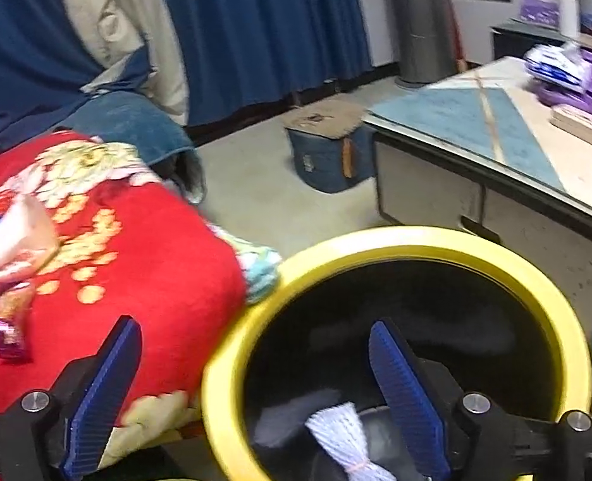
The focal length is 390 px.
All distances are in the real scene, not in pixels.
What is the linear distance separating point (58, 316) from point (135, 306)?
0.194ft

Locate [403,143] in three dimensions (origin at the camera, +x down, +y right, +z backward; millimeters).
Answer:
(-193, 221, -748)

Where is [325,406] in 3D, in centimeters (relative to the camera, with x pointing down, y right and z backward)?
(18.8, 3.6, -41.3)

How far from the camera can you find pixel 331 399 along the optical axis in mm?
414

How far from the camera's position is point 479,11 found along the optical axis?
1.833m

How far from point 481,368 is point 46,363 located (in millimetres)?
365

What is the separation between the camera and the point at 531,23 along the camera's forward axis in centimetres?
145.0

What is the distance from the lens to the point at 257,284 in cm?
29.6

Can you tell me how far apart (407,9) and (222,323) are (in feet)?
7.365

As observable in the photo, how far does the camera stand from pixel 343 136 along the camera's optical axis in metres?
1.257

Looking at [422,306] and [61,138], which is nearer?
[422,306]

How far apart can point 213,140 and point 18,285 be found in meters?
1.906

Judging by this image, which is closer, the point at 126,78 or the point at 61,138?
the point at 61,138

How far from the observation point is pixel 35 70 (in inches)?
53.17

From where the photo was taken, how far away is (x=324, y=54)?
6.824 feet

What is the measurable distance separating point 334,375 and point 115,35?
5.415ft

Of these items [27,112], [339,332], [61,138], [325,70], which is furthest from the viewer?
[325,70]

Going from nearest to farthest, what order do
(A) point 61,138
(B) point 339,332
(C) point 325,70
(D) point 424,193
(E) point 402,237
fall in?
(E) point 402,237 → (B) point 339,332 → (A) point 61,138 → (D) point 424,193 → (C) point 325,70

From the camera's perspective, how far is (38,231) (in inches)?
10.79

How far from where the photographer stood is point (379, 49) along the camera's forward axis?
7.264 ft

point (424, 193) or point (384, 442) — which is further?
point (424, 193)

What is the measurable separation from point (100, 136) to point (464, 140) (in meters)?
0.919

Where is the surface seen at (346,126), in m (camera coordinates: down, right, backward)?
(-0.389, 0.177, -1.284)
